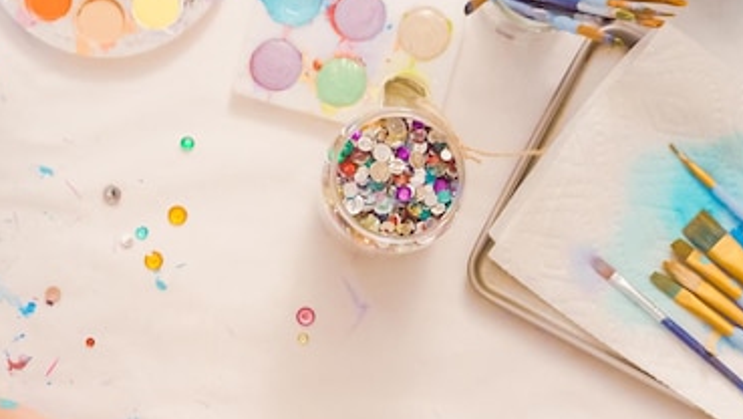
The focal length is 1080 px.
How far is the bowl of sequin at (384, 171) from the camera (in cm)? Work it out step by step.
Opposite edges: (393, 107), (393, 253)
Real span ~ 9.5 cm
Span in the image = 253 - 107 = 146 px
Depth = focal length * real span / span in the image = 1080 * 9.5 / 146 = 70.3 cm
